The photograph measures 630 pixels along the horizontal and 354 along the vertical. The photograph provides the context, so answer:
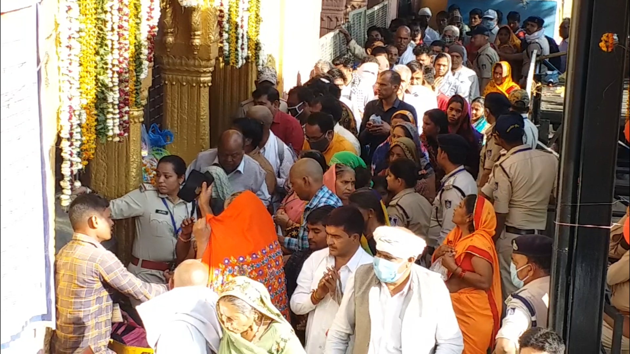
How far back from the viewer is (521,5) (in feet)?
64.6

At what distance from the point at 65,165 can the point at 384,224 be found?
1982mm

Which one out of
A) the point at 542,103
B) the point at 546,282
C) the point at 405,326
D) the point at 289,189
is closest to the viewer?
the point at 405,326

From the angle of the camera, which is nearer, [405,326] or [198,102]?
[405,326]

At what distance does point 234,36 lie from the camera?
8484 mm

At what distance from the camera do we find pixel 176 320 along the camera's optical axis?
394cm

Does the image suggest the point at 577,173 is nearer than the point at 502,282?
Yes

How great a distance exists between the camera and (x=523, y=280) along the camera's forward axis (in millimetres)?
4586

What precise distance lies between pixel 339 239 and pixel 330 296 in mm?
306

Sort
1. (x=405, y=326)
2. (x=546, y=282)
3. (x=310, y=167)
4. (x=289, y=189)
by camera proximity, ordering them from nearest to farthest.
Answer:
(x=405, y=326), (x=546, y=282), (x=310, y=167), (x=289, y=189)

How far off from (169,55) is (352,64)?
14.8ft

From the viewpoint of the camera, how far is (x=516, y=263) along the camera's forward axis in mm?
4590

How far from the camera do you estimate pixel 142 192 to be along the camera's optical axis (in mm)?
5422

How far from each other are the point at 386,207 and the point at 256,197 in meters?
1.21

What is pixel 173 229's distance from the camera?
5336 millimetres

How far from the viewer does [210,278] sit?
462 cm

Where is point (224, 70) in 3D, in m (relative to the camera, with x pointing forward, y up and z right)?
(9.39, 1.22, -1.03)

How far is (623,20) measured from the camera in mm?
4008

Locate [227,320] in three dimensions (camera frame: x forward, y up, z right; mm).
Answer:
(3781, -661, -402)

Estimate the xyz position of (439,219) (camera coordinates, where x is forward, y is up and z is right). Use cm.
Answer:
(576, -30, 87)

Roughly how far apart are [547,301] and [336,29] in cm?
1170

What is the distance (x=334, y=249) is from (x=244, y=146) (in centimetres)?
246

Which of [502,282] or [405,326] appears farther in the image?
[502,282]
